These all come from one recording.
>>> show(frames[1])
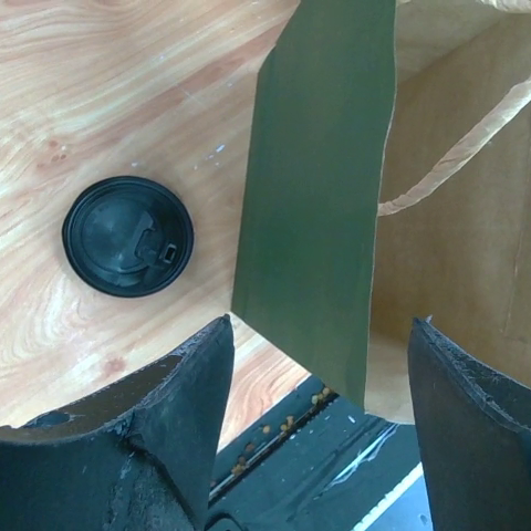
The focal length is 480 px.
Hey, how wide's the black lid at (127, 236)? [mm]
92
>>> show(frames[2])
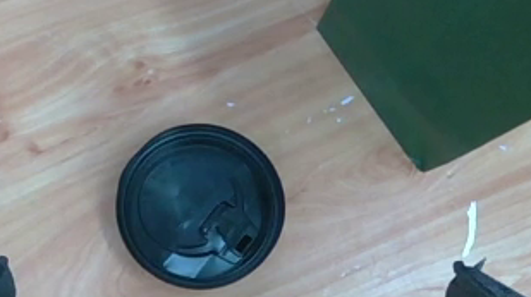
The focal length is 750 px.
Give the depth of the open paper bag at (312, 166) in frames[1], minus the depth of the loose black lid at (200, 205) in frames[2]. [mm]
-179
